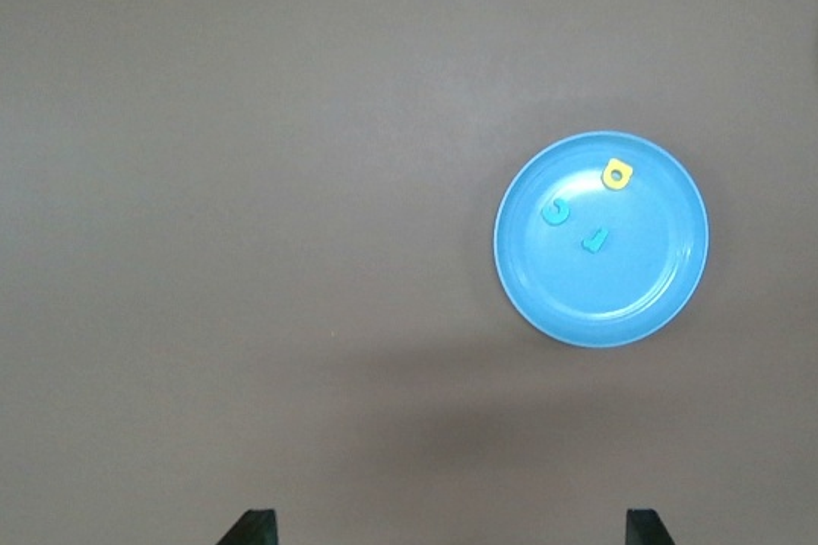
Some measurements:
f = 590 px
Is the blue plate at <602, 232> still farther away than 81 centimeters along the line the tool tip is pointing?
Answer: no
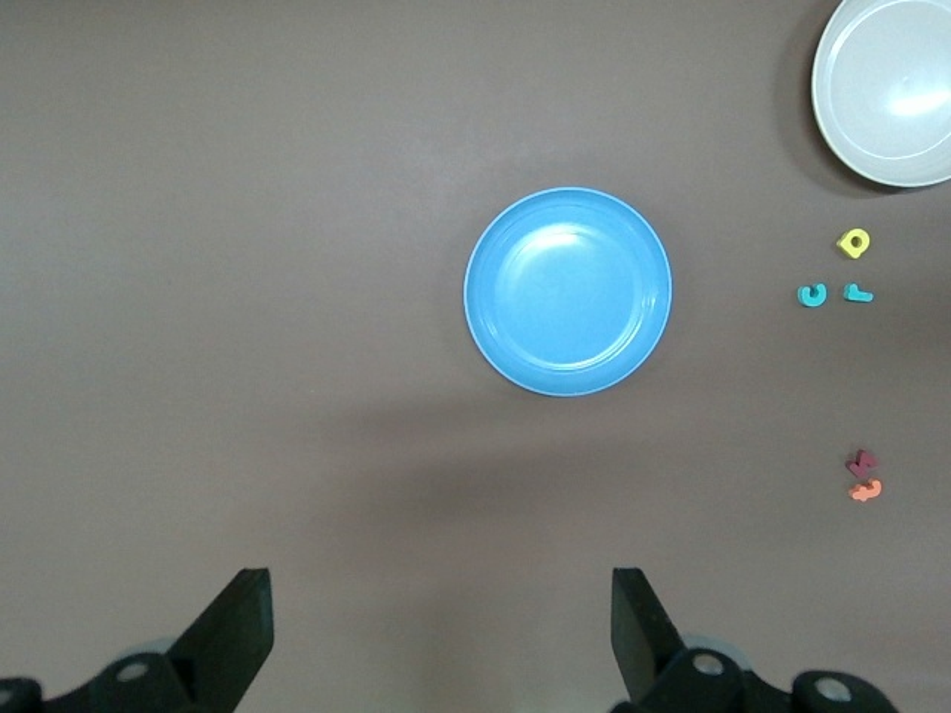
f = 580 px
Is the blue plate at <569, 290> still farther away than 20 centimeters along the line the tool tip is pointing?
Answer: yes
